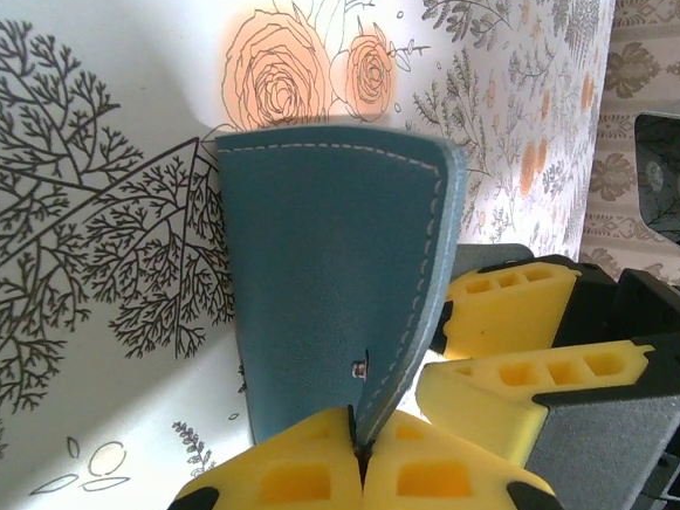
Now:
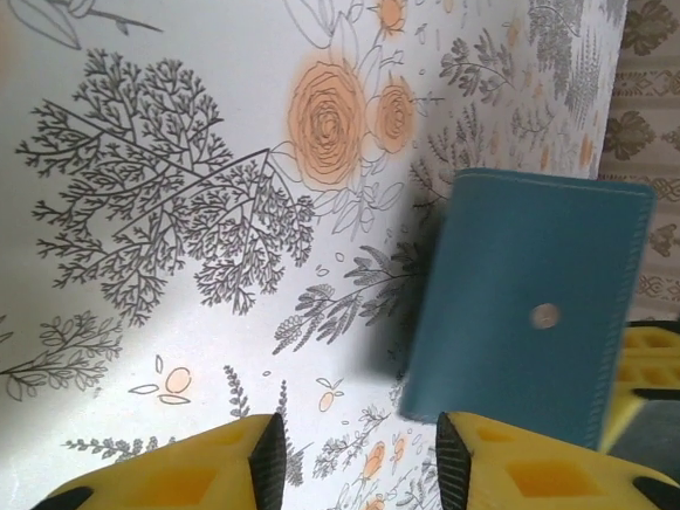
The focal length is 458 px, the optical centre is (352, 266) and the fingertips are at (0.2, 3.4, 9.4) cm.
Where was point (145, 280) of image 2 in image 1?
[29, 346]
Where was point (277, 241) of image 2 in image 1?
[227, 256]
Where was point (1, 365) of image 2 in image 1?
out of view
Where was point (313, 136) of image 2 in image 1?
[260, 112]
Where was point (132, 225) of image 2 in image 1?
out of view
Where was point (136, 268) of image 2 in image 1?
[9, 334]
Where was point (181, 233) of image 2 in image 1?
[78, 272]
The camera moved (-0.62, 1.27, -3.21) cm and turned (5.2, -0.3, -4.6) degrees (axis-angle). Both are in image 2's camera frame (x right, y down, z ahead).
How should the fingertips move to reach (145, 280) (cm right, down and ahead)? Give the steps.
In image 1: (29, 346)
Lens distortion: small
Without the rotation = (29, 346) rotated by (-5.2, 0.3, 4.6) degrees = (20, 363)
Disparity in x = 20 − 145 = -125 px
Pixels from centre = 20 − 352 = -332 px
Depth = (focal length × move right − pixels from centre × move ahead) / disparity = (458 × (-0.62) − (-332) × (-3.21)) / (-125) = (-283.96 − 1065.72) / (-125) = -1349.68 / (-125) = 10.8 cm
Right of the camera = (x − centre x) × depth / focal length = (145 − 352) × 10.8 / 458 = -4.9 cm
Down from the camera = (y − centre y) × depth / focal length = (280 − 266) × 10.8 / 458 = 0.3 cm
Offset = (right, down, depth) − fingertips = (-4.9, 0.3, 10.8) − (0.2, 3.4, 9.4) = (-5.1, -3.1, 1.4) cm
Is that point where the fingertips would close? no
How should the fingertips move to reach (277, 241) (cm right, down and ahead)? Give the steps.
In image 1: (227, 256)
Lens distortion: small
Without the rotation = (227, 256) rotated by (-5.2, 0.3, 4.6) degrees = (229, 288)
Disparity in x = 229 − 277 = -48 px
Pixels from centre = 229 − 352 = -123 px
Depth = (focal length × move right − pixels from centre × move ahead) / disparity = (458 × (-0.62) − (-123) × (-3.21)) / (-48) = (-283.96 − 394.83) / (-48) = -678.79 / (-48) = 14.1 cm
Right of the camera = (x − centre x) × depth / focal length = (277 − 352) × 14.1 / 458 = -2.3 cm
Down from the camera = (y − centre y) × depth / focal length = (241 − 266) × 14.1 / 458 = -0.8 cm
Offset = (right, down, depth) − fingertips = (-2.3, -0.8, 14.1) − (0.2, 3.4, 9.4) = (-2.5, -4.2, 4.7) cm
Is that point where the fingertips would close? no
